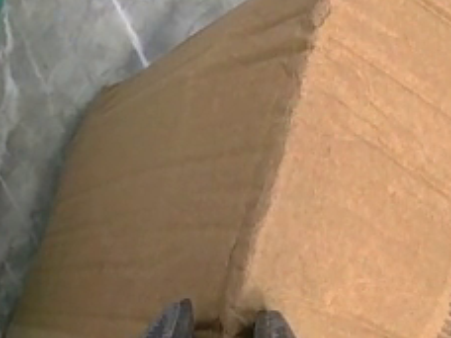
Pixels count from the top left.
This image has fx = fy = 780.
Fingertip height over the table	16.9 cm
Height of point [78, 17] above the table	0.0 cm
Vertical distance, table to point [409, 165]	17.6 cm
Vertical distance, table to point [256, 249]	17.4 cm
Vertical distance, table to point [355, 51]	17.5 cm
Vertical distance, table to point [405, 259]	17.5 cm
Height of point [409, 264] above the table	17.5 cm
